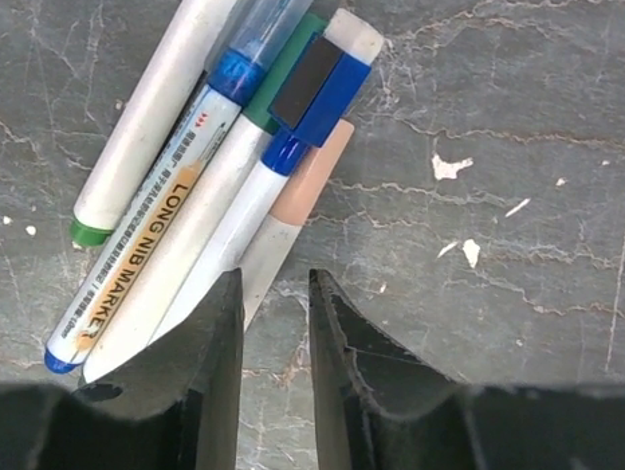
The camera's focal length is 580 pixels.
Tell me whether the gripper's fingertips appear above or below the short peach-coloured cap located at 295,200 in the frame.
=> below
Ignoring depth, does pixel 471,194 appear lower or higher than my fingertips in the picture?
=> higher
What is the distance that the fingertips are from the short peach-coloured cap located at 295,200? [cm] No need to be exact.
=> 2 cm
